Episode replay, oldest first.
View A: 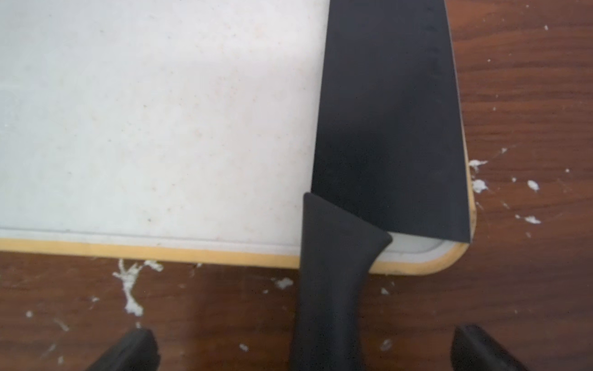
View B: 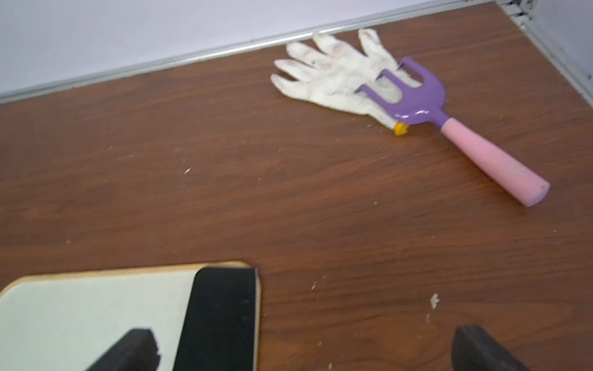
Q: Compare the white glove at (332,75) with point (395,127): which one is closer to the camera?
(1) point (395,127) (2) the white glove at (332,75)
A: 1
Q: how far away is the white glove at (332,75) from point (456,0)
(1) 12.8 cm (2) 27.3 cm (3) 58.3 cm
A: 2
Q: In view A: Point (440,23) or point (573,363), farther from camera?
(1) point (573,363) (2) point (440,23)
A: 2
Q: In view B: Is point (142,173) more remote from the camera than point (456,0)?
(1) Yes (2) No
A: 2
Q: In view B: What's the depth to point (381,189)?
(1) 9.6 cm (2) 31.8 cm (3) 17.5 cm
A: 2
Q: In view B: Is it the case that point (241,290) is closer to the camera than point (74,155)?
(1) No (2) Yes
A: 2
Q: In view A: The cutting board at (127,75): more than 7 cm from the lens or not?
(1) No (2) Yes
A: 2
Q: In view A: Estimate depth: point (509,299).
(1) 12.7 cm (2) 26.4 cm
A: 1
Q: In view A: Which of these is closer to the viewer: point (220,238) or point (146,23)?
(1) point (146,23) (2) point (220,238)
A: 2
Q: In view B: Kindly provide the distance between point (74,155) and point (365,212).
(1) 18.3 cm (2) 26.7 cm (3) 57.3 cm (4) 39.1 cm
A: 4
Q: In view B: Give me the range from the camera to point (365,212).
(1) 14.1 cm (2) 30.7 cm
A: 2
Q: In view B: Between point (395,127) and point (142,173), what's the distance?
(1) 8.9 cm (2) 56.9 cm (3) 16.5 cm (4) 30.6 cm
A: 4
